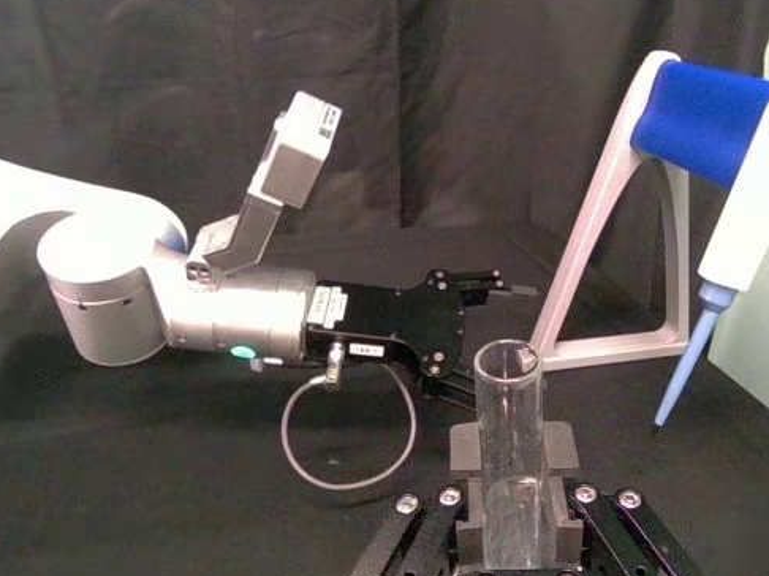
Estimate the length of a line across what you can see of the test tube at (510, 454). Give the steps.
Physical size ≈ 1.4 cm
Opposite edges: (482, 456), (543, 453)
Apparent size = √((543 − 482)² + (456 − 453)²) = 61 px
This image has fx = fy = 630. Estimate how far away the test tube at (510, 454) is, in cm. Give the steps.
Depth = focal length × physical size / apparent size = 630 × 1.4 / 61 = 14.5 cm
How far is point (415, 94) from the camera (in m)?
0.789
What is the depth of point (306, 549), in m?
0.363
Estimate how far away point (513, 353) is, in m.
0.143
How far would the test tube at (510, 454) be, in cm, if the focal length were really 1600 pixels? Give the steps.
Depth = focal length × physical size / apparent size = 1600 × 1.4 / 61 = 36.7 cm
